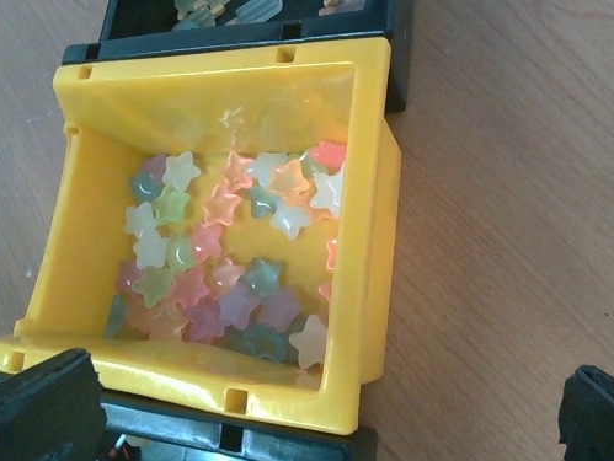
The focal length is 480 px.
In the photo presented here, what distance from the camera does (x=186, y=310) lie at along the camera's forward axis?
0.231 metres

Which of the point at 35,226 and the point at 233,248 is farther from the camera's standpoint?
the point at 35,226

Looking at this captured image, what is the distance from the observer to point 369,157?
144 mm

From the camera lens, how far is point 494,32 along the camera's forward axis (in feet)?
0.718

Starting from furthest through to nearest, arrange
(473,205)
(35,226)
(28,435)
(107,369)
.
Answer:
(35,226) → (473,205) → (107,369) → (28,435)

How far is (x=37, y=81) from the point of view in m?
0.329

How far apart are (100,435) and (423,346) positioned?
0.137m

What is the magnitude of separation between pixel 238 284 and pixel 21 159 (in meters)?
0.191

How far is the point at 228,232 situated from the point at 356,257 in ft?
0.374

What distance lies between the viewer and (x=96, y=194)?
242 millimetres

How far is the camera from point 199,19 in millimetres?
278

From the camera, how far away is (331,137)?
208mm

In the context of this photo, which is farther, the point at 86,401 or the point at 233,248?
the point at 233,248

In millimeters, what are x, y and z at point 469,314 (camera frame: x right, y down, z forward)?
(67, 34, 196)

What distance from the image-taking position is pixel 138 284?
0.245 metres

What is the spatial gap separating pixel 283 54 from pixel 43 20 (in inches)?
10.47

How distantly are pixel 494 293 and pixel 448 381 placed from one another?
4.0 cm

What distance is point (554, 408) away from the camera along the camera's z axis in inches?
7.00

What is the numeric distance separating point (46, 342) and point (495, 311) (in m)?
0.178

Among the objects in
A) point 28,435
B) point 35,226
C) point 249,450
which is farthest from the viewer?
point 35,226

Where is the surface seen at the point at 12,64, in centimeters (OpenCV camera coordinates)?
(-20.7, -11.7, 34.3)

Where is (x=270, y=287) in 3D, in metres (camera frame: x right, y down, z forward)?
(-0.017, 0.026, 0.223)

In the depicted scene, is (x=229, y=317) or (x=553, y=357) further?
(x=229, y=317)
